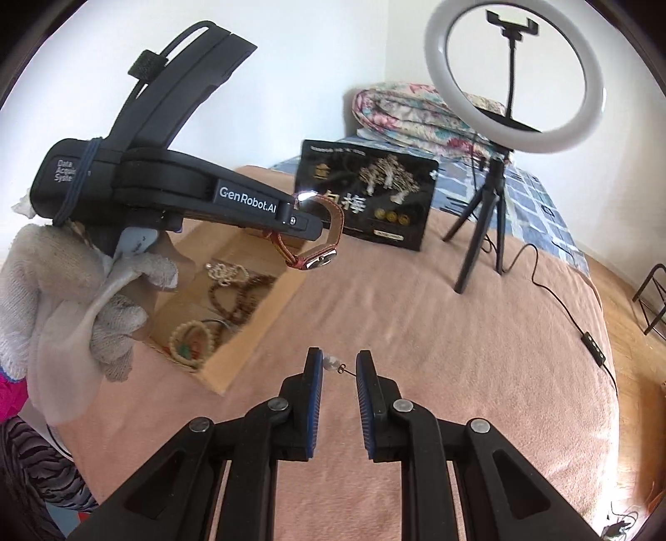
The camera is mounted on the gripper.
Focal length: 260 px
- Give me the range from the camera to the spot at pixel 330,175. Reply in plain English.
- Along the camera's viewing axis, the spot at pixel 330,175 is 0.403 meters out.
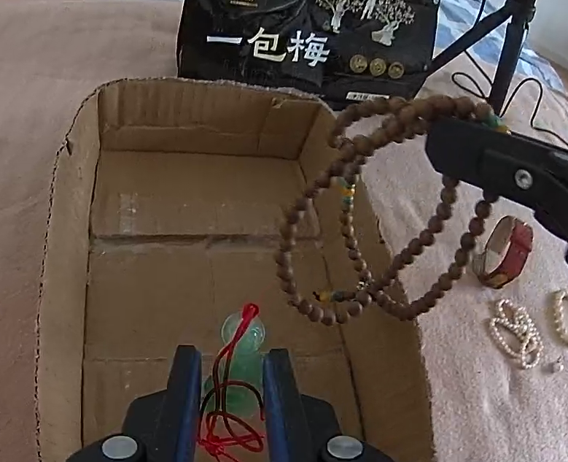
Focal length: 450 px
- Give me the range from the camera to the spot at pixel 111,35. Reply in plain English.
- Along the camera's viewing axis, the spot at pixel 111,35 is 0.410 meters out.
